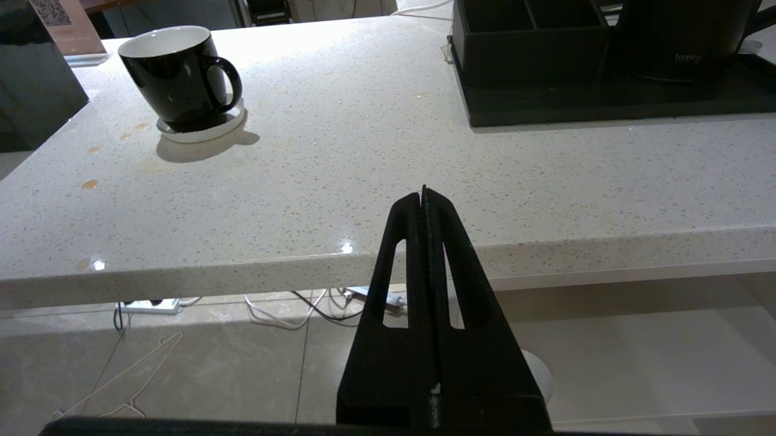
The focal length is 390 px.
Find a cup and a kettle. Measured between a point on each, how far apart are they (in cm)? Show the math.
Cup: at (176, 75), depth ≈ 38.1 cm
Kettle: at (679, 39), depth ≈ 43.2 cm
Gap in the image plane ≈ 53.5 cm
Depth gap = 43.2 - 38.1 = 5.1 cm
Straight-line distance = sqrt(gap in the image plane^2 + depth gap^2) = sqrt(53.5^2 + 5.1^2) = 53.7 cm
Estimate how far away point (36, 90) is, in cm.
45.6
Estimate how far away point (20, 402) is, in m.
1.100
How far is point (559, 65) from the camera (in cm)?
46.1
